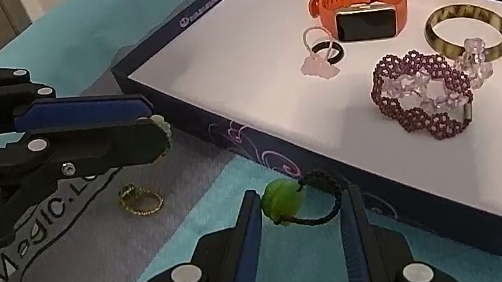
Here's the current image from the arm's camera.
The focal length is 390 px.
Question: Should a rope on the orange watch be pulled rightwards to centre it in the frame?
1) yes
2) no
Answer: 2

Question: If this photo were flipped horizontally, which side would the orange watch be on, right or left?
1) right
2) left
Answer: 2

Question: In a depth map from this camera where larger values mean farther, would the orange watch have a larger value than the green bead seen at (283, 194)?
1) yes
2) no
Answer: 1

